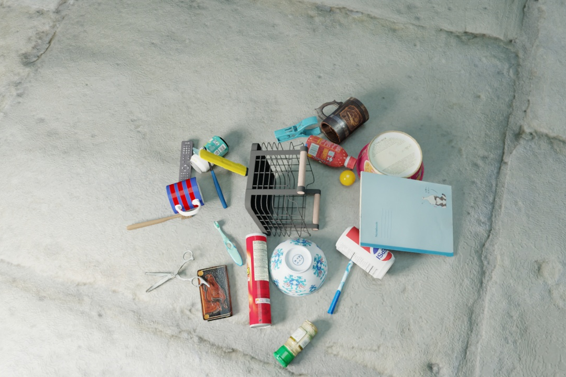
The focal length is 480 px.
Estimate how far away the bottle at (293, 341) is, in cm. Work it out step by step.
Edges: (314, 324), (278, 361)
True span ≈ 11.6 cm
Span in pixels = √((314 − 278)² + (361 − 324)²) = 52 px
Distance from the camera = focal length × true span / span in pixels = 480 × 11.6 / 52 = 107.1 cm
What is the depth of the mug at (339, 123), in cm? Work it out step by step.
Edges: (321, 131), (359, 100)
True span ≈ 13.1 cm
Span in pixels = √((359 − 321)² + (131 − 100)²) = 49 px
Distance from the camera = focal length × true span / span in pixels = 480 × 13.1 / 49 = 128.3 cm
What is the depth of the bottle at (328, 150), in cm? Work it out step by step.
Edges: (306, 143), (355, 164)
True span ≈ 14.0 cm
Span in pixels = √((355 − 306)² + (164 − 143)²) = 53 px
Distance from the camera = focal length × true span / span in pixels = 480 × 14.0 / 53 = 126.8 cm
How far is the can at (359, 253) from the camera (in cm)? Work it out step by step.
Edges: (341, 235), (388, 269)
True span ≈ 13.9 cm
Span in pixels = √((388 − 341)² + (269 − 235)²) = 58 px
Distance from the camera = focal length × true span / span in pixels = 480 × 13.9 / 58 = 115.0 cm
